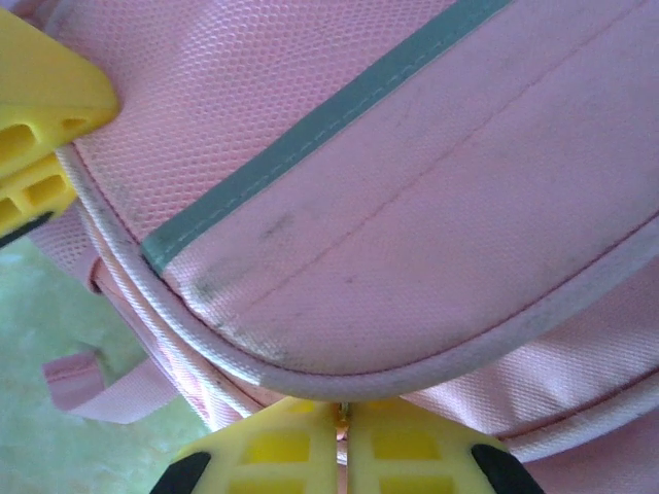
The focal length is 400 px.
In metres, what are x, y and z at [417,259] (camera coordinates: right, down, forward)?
(0.018, 0.003, 0.083)

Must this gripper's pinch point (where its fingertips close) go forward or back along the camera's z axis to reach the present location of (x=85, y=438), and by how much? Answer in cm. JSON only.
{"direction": "forward", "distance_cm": 12.7}

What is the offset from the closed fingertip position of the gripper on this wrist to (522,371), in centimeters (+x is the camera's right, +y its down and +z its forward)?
(4.9, -0.4, 1.2)

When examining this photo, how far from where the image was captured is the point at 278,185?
0.298ft

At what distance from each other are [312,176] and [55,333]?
0.236 meters

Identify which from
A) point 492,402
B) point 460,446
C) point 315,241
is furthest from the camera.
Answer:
point 492,402

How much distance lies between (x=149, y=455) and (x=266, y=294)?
17.7 centimetres

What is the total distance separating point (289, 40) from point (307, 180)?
0.128ft

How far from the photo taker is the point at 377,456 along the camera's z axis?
62mm

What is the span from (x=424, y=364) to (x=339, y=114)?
0.190ft

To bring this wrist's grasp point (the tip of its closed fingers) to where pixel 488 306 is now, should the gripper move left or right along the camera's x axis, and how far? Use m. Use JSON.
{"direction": "right", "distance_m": 0.029}

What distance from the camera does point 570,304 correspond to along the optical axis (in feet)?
0.249

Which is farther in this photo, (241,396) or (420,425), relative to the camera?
(241,396)

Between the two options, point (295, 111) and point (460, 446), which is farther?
point (295, 111)

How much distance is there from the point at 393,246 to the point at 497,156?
0.030m

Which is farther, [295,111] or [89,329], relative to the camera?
[89,329]

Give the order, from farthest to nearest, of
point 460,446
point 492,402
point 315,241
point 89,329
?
point 89,329 > point 492,402 > point 315,241 > point 460,446

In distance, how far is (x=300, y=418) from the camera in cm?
7.5

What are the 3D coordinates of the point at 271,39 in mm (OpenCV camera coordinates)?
(-16, -53, 101)

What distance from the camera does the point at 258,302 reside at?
3.33 inches

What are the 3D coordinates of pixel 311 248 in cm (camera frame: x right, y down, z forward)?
(-0.5, 0.0, 8.6)

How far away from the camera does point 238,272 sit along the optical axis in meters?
0.087

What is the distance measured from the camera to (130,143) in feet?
0.335

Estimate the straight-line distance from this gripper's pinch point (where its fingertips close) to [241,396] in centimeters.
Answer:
3.8

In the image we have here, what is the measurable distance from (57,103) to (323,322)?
0.079 metres

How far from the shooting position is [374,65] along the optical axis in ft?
0.308

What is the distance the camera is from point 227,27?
103mm
